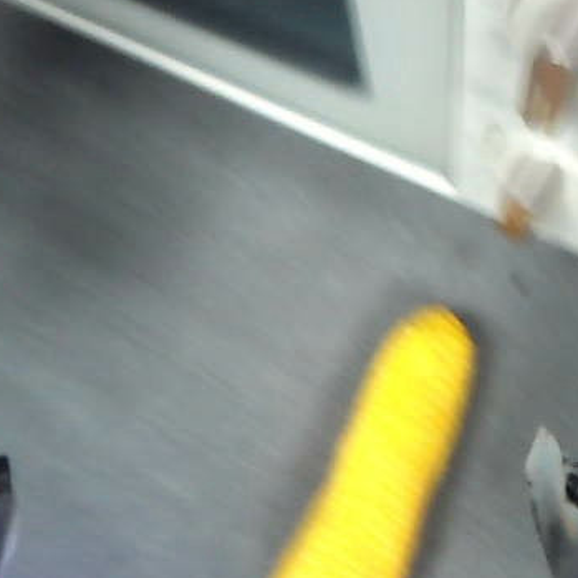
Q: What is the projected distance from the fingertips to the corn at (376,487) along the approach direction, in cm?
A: 12.3 centimeters
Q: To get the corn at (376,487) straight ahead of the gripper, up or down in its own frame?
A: down
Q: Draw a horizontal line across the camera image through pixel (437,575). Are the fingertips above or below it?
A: above
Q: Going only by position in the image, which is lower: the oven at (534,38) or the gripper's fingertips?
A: the gripper's fingertips
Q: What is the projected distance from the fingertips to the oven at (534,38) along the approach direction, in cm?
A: 5.3 centimeters
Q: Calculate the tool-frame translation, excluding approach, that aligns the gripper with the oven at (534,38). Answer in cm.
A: right 5.3 centimeters, then up 7.3 centimeters
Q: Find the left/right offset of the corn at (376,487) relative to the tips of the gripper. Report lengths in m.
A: right 0.036 meters
